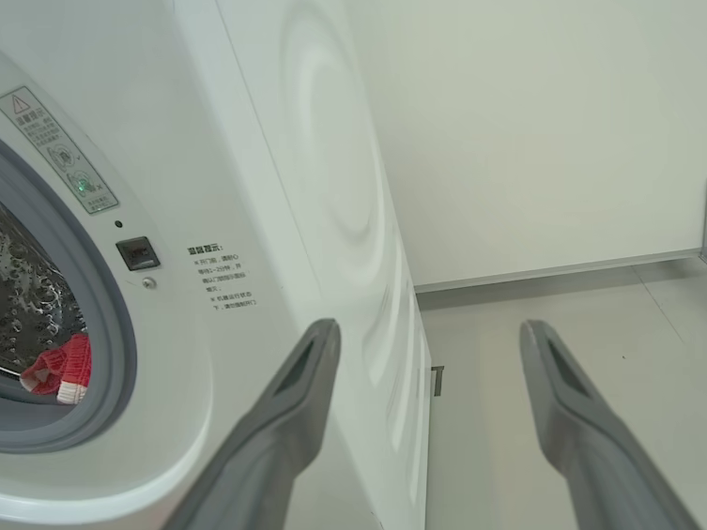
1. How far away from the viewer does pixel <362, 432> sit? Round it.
0.40 m from the camera.
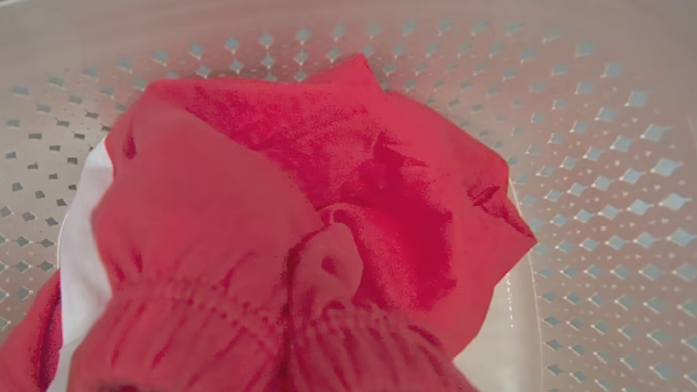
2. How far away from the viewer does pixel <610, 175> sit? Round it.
0.20 m from the camera.
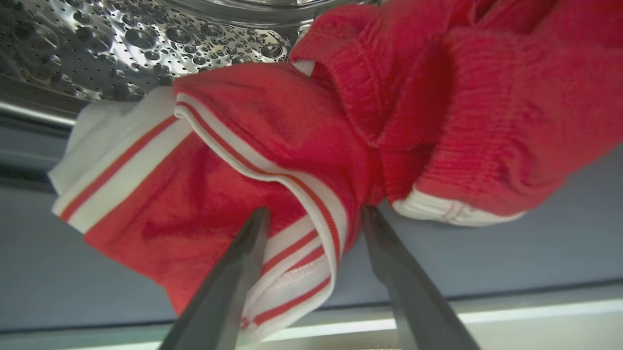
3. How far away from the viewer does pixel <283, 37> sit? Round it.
0.30 m from the camera.
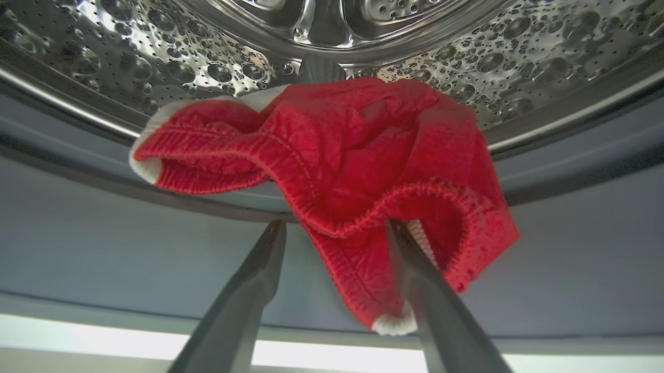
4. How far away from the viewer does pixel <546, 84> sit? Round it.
0.23 m from the camera.
